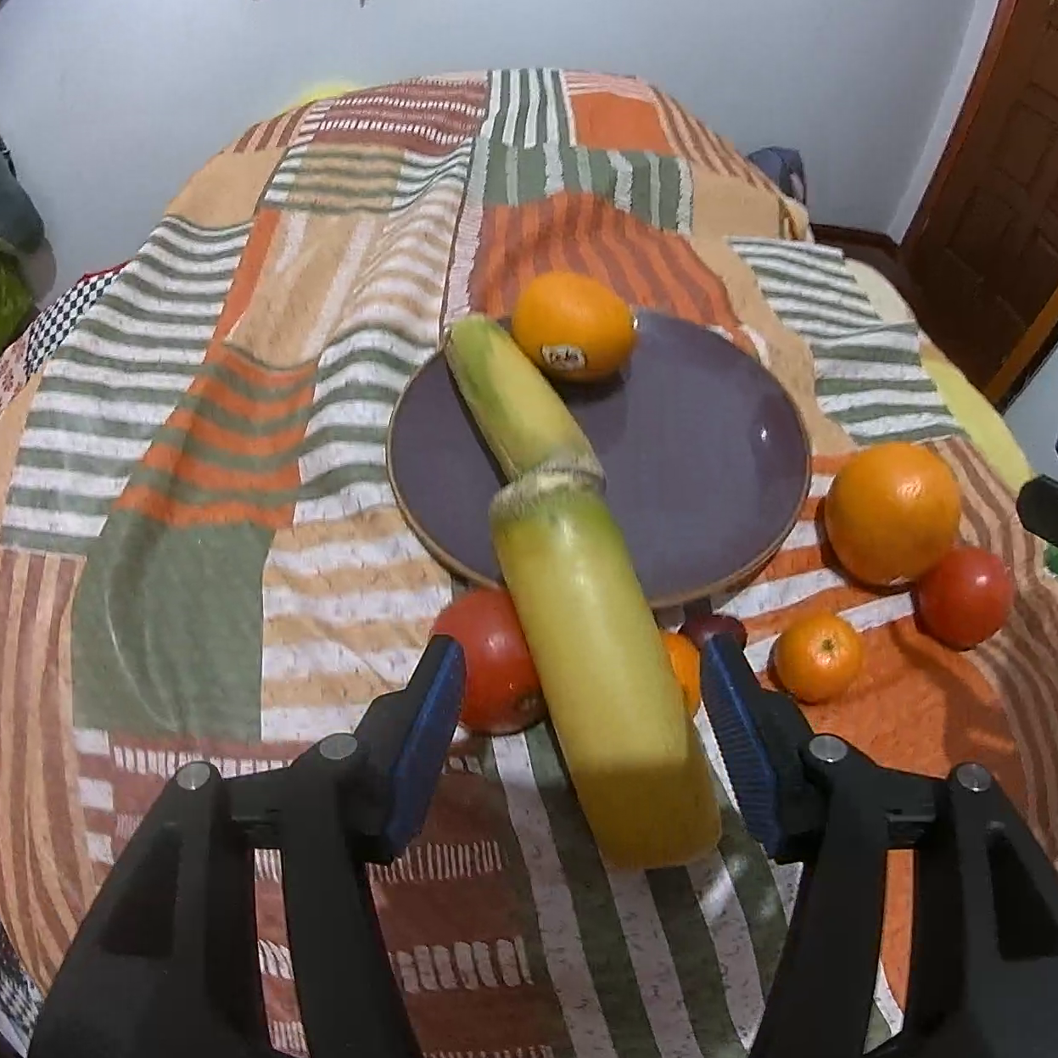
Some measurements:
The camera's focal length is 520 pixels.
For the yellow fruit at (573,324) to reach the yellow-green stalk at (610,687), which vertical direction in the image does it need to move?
down

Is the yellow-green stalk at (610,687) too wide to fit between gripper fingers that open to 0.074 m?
no

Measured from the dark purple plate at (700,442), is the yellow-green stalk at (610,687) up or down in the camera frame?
down

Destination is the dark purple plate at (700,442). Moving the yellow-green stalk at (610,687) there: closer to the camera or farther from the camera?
farther

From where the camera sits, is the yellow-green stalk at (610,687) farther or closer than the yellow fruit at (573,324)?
closer

